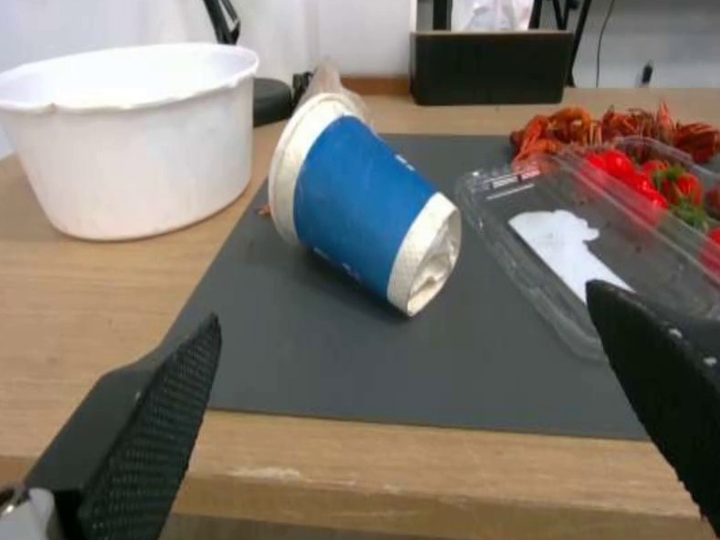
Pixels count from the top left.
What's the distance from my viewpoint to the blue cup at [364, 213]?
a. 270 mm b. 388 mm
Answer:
a
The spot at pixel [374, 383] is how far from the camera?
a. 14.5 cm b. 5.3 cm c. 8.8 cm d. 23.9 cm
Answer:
d
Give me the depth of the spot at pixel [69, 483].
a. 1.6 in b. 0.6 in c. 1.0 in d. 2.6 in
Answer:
d
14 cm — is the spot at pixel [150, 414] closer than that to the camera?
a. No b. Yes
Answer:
b
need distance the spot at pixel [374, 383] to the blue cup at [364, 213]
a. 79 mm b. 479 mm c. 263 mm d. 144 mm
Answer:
a
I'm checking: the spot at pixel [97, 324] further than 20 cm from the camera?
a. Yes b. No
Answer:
a
